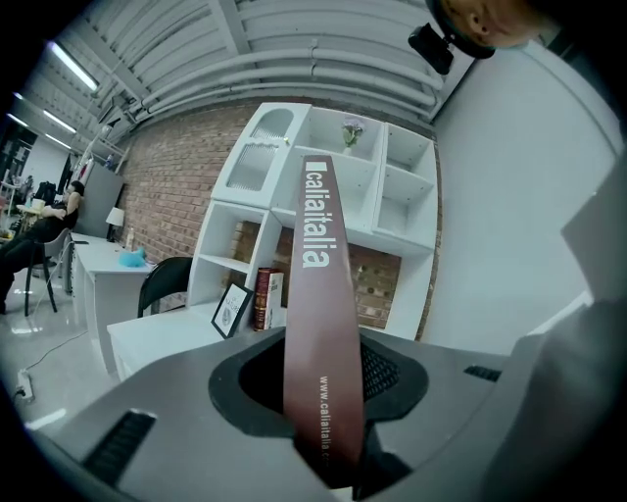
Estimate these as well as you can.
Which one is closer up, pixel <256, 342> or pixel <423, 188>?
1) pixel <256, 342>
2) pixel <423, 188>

1)

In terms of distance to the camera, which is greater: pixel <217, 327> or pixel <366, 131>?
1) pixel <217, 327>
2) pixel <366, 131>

2)

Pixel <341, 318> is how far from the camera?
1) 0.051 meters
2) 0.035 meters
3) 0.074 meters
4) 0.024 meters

3)

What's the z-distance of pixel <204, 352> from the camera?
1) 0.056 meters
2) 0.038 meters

1)

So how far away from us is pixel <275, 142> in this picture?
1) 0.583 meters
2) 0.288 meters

1)

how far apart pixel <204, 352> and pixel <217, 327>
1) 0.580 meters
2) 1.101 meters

1)

